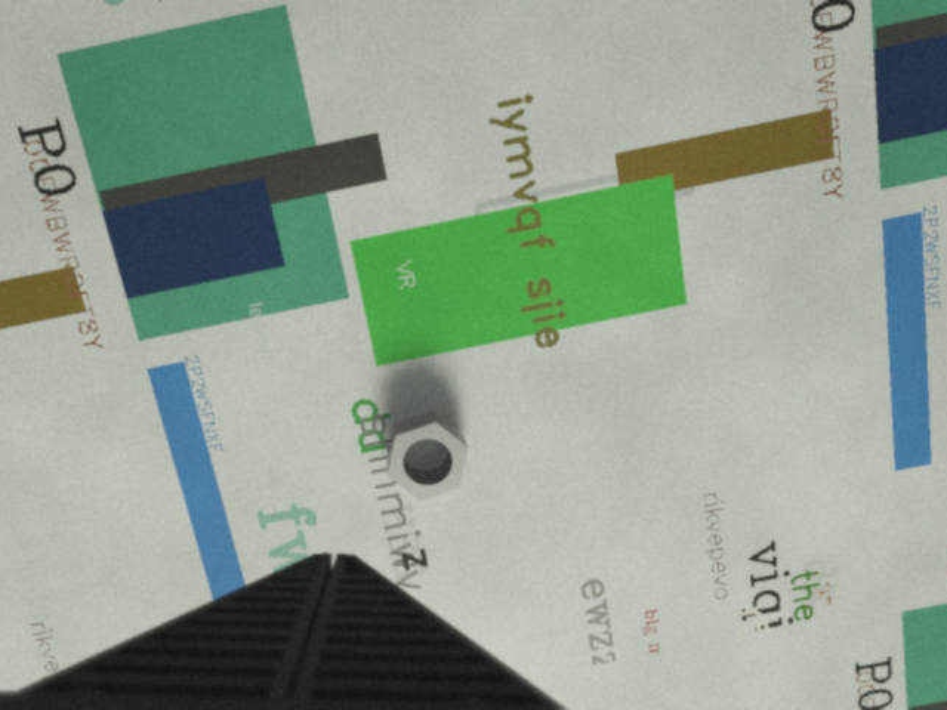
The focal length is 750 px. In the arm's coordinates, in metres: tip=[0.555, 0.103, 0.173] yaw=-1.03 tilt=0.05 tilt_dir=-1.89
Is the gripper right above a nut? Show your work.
Nut: at (434, 477)
Going straight down, the gripper lands at: (350, 424)
Offset right in the image ≈ 0.023 m
Offset up in the image ≈ -0.013 m
Image right, in the arm's axes = (cos(yaw), sin(yaw)) = (cos(-1.03), sin(-1.03)) = (0.515, -0.857)
Image up, in the arm's axes = (-sin(yaw), cos(yaw)) = (0.857, 0.515)
Move = offset right × image right + offset up × image up = 0.023 × (0.515, -0.857) + (-0.013) × (0.857, 0.515) = (0.001, -0.026) m
New position = tip + move = (0.555, 0.103) + (0.001, -0.026) = (0.556, 0.077) m
Length of the move = √(0.001² + (-0.026)²) = 0.026 m
Lined up (within 0.02 m)? 0.026 ≥ 0.02, so no
